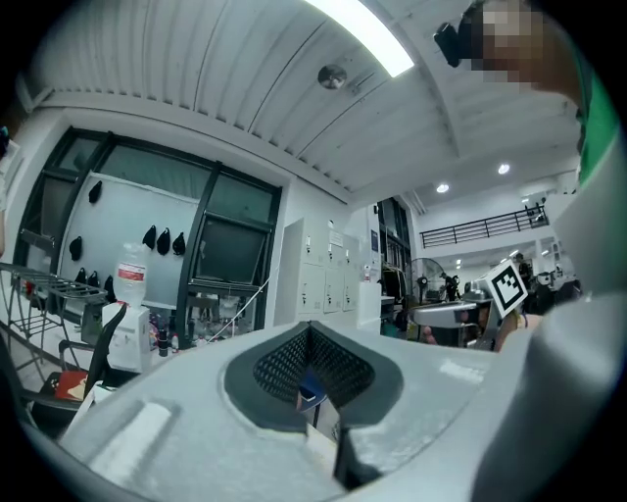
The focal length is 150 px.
Q: So how far away from us is pixel (201, 329) in this picture in m? Reply in plain English.
A: Somewhere near 1.40 m.
Q: Could you estimate how far pixel (179, 249) is from the camera in m? Reply in plain English.
A: Around 1.28 m.
Q: From the camera, how far is pixel (403, 301) in m? Reply in plain English.
A: I'd estimate 3.20 m.
Q: Say the depth of pixel (208, 159). Use m. Reply in plain English.
A: Looks like 1.55 m.
Q: Relative to the camera, is pixel (322, 251) nearer than pixel (247, 188)? Yes or no?
A: Yes.
Q: So how far is pixel (357, 189) from pixel (208, 159) in m? Reply in plain English.
A: Approximately 2.43 m.
